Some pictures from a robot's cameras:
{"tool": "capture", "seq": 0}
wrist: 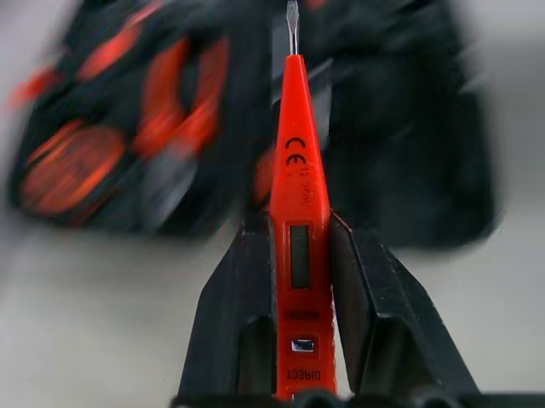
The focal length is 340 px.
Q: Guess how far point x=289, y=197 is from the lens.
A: 3.5 in.
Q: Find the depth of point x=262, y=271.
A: 2.6 in.
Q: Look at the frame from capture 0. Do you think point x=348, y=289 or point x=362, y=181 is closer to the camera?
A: Point x=348, y=289.
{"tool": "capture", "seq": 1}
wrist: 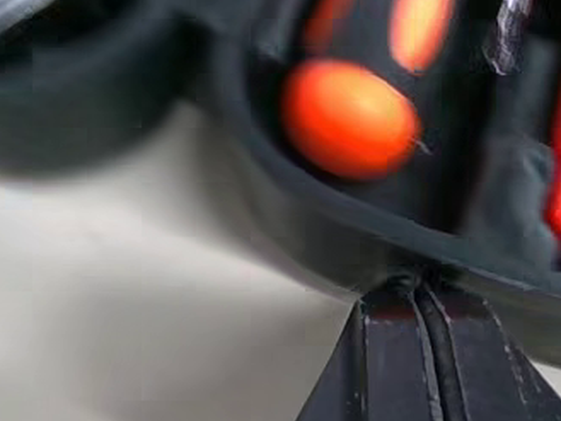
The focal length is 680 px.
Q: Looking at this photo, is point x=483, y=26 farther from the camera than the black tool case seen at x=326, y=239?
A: Yes.
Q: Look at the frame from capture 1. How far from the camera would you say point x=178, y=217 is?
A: 4.5 in.
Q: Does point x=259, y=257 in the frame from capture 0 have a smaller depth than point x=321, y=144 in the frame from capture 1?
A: Yes.
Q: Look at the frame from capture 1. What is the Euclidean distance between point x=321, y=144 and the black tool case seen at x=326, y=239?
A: 0.5 in.
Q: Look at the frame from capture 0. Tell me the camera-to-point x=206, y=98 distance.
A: 8.5 in.
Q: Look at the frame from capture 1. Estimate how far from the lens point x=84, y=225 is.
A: 4.5 in.
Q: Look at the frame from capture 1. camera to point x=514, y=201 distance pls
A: 3.7 in.
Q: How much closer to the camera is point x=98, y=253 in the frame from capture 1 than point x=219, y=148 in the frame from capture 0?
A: 3.4 in.
